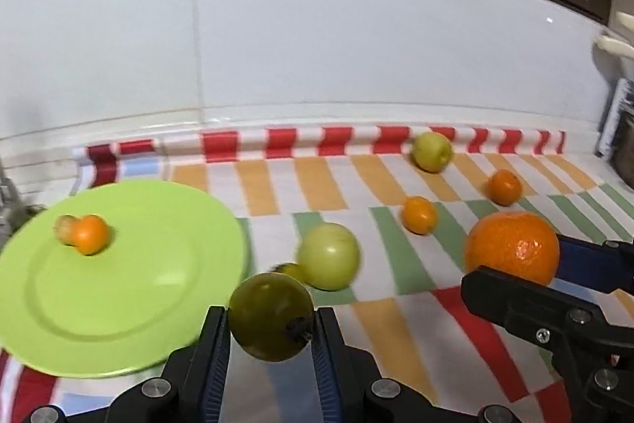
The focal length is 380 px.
Hey, how wide's the pale green apple in millimetres? A rough figure will do. Format: JSON

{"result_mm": 48}

farther from camera: the dark green fruit or the small orange? Format: JSON

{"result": "small orange"}

Depth of the lime green plate from the viewer in millimetres? A rough figure will do. Format: JSON

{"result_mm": 267}

